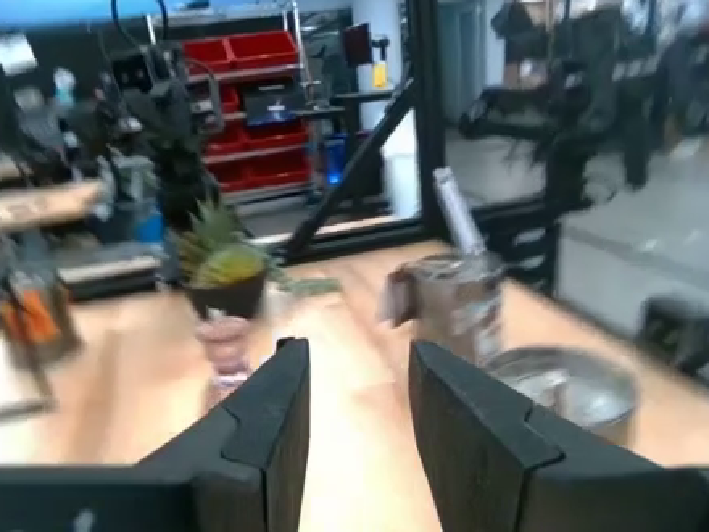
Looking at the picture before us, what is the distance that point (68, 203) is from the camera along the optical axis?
2.086 meters

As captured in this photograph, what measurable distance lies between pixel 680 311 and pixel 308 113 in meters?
3.470

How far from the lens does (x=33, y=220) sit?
1.934 m

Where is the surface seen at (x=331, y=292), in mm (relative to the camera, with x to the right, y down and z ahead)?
(-31, 34, 669)

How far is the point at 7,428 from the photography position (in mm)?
442

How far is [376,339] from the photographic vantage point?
538mm

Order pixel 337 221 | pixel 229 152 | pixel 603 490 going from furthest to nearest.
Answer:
pixel 229 152 → pixel 337 221 → pixel 603 490

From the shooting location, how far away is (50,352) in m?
0.545

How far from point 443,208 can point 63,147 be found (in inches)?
20.64

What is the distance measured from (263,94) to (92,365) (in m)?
3.455

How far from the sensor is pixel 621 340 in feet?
1.599

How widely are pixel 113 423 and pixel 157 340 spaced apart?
0.512 ft

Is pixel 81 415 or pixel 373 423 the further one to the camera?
pixel 81 415

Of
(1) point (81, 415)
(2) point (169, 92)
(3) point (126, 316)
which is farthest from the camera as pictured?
(3) point (126, 316)

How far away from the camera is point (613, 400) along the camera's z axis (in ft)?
0.871

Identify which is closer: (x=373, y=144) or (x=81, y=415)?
(x=81, y=415)

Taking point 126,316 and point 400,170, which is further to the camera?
point 400,170

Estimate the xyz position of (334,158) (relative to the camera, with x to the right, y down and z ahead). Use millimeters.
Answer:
(-151, -759, 3724)

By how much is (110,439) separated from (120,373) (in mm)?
119

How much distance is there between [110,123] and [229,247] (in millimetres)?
184

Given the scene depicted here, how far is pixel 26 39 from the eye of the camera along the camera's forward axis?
11.900 ft

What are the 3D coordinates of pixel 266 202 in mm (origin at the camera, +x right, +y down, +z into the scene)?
(-630, -451, 3689)

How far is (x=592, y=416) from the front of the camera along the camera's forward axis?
25.5cm
